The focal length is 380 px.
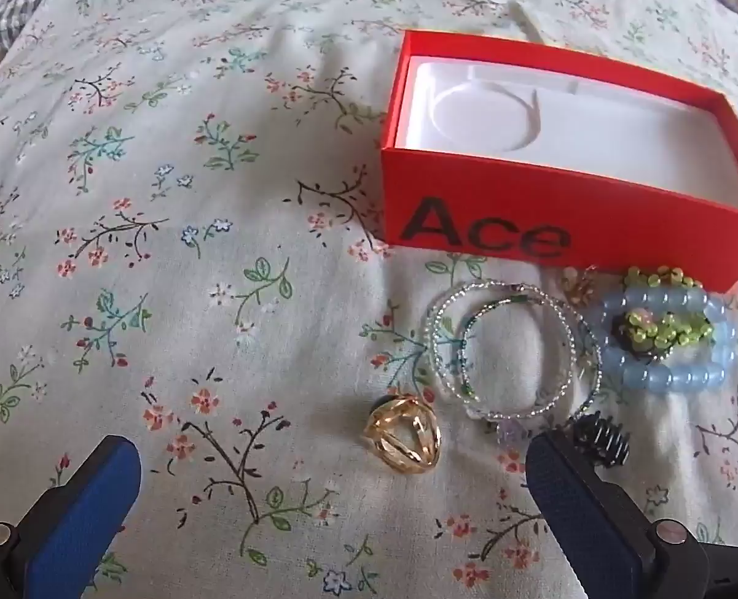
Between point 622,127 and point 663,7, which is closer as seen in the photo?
point 622,127

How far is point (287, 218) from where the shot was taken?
0.200 metres

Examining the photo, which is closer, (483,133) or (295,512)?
(295,512)

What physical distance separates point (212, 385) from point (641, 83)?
25.2 centimetres

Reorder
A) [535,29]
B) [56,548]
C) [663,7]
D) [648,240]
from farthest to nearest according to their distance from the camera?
[663,7], [535,29], [648,240], [56,548]

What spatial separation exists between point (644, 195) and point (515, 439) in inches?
4.06

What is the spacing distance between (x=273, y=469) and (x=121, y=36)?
1.306 feet

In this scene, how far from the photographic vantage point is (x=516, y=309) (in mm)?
185

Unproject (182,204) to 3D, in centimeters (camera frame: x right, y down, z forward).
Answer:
(-9.1, -4.7, 20.5)

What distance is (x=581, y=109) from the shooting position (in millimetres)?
192

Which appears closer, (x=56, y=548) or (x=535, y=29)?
(x=56, y=548)

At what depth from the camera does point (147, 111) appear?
0.243 meters

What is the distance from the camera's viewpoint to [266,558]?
13.1 centimetres

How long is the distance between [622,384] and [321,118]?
20.1 cm

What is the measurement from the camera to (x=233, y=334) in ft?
0.578

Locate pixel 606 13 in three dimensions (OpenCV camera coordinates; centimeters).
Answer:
(24.4, -28.3, 33.8)

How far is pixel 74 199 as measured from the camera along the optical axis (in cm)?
20.9

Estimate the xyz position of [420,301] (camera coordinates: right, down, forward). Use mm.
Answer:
(21, 1, 185)

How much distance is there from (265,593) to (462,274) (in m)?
0.148

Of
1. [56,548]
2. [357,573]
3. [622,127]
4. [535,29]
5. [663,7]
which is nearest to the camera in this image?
[56,548]

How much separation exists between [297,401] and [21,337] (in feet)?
0.460

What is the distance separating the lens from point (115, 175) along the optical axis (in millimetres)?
218

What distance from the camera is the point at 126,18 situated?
1.174 feet
